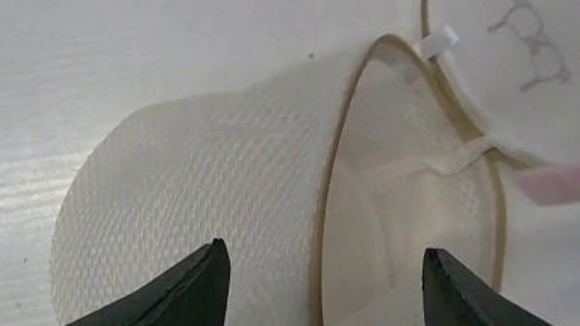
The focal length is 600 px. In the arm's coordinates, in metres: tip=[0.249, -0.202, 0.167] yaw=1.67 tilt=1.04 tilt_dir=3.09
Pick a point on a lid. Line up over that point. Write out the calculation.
Lid: at (547, 68)
Where the gripper would land: (296, 259)
Gap right in the image ≈ 0.163 m
Gap up in the image ≈ 0.113 m
Image right, in the arm's axes = (cos(yaw), sin(yaw)) = (cos(1.67), sin(1.67)) = (-0.099, 0.995)
Image up, in the arm's axes = (-sin(yaw), cos(yaw)) = (-0.995, -0.099)
Move = gap right × image right + gap up × image up = 0.163 × (-0.099, 0.995) + 0.113 × (-0.995, -0.099) = (-0.129, 0.151) m
Target = tip + move = (0.249, -0.202) + (-0.129, 0.151) = (0.120, -0.051) m
Distance to move = √((-0.129)² + 0.151²) = 0.199 m
Lined up already (within 0.02 m)? 0.199 ≥ 0.02, so no
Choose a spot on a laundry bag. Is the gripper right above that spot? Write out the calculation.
Laundry bag: at (361, 159)
Where the gripper would land: (296, 259)
Gap right in the image ≈ 0.052 m
Gap up in the image ≈ 0.054 m
Image right, in the arm's axes = (cos(yaw), sin(yaw)) = (cos(1.67), sin(1.67)) = (-0.099, 0.995)
Image up, in the arm's axes = (-sin(yaw), cos(yaw)) = (-0.995, -0.099)
Move = gap right × image right + gap up × image up = 0.052 × (-0.099, 0.995) + 0.054 × (-0.995, -0.099) = (-0.059, 0.046) m
Target = tip + move = (0.249, -0.202) + (-0.059, 0.046) = (0.190, -0.156) m
Distance to move = √((-0.059)² + 0.046²) = 0.075 m
Lined up (within 0.02 m)? 0.075 ≥ 0.02, so no
